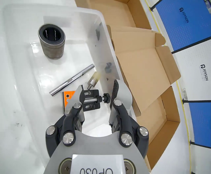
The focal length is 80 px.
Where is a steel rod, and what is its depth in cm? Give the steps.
Location: (72, 80)
Endpoints: (50, 94), (94, 65)
Size in pixels = √((94 − 50)² + (94 − 65)²) = 53 px
Actual size ≈ 14.7 cm
Depth = focal length × actual size / size in pixels = 80 × 14.7 / 53 = 22.2 cm
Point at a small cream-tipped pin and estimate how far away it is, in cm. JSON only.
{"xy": [93, 79], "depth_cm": 24.4}
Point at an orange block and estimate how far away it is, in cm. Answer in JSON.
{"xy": [67, 96], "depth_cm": 19.6}
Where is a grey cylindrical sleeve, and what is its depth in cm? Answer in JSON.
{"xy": [51, 43], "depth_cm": 16.0}
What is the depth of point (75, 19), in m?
0.184
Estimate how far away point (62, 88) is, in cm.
21.6
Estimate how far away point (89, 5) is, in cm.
21.8
